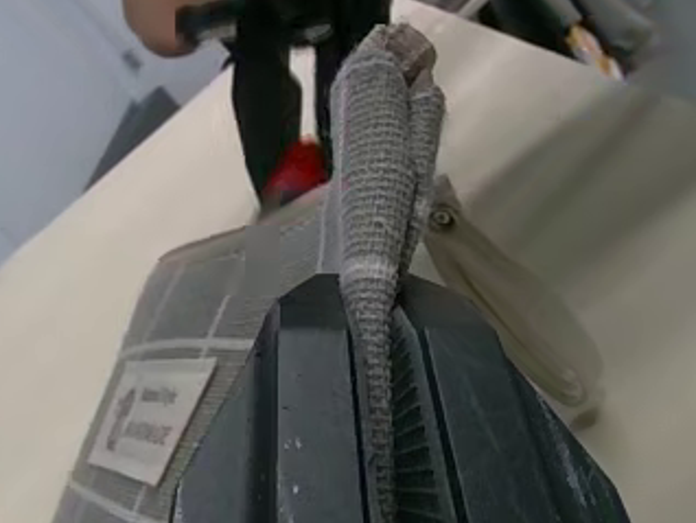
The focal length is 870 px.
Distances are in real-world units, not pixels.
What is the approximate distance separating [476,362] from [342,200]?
0.030 m

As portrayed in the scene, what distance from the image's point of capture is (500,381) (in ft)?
0.244

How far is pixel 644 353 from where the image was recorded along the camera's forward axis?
0.197 metres

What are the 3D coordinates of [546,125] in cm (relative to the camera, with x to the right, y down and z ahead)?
(6.6, -4.6, 29.6)

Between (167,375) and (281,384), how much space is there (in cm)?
13.6

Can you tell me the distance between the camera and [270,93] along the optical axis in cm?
27.3

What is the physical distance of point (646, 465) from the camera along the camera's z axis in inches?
6.88

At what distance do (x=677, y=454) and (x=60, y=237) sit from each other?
0.612m

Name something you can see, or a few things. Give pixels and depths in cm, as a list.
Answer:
- fabric (373, 357): 8.2 cm

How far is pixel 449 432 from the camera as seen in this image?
0.069 m

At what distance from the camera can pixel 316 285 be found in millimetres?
89

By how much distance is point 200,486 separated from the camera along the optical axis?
2.62 inches

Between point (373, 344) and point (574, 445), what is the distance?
0.81 inches

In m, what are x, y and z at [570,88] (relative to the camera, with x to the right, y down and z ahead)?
(0.077, -0.060, 0.304)

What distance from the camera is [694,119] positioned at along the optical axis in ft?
0.811
